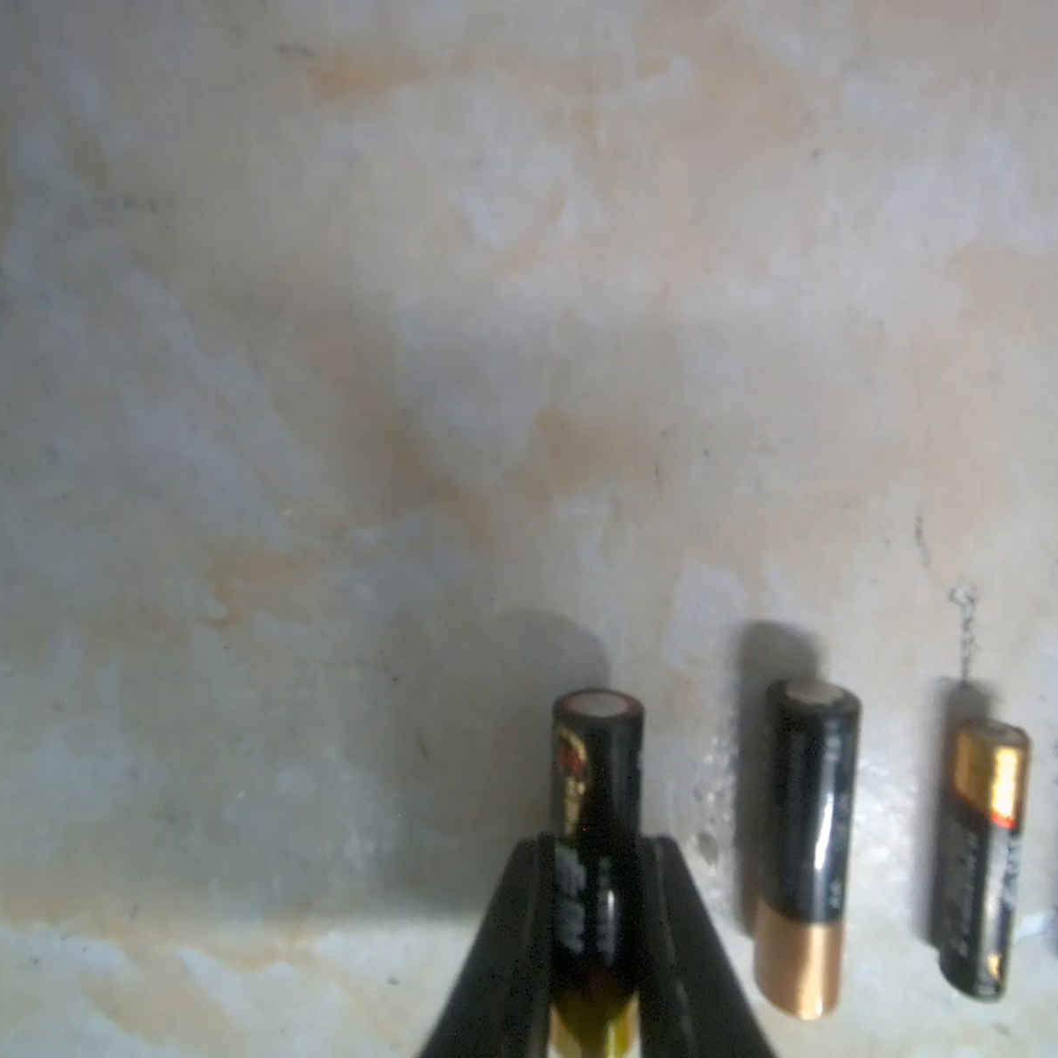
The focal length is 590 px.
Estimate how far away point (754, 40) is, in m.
0.087
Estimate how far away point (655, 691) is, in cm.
9.8
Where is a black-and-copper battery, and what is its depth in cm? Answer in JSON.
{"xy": [816, 711], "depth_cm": 8.8}
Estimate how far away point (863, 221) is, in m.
0.090
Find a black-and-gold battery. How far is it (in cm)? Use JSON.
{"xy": [581, 813], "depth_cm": 8.1}
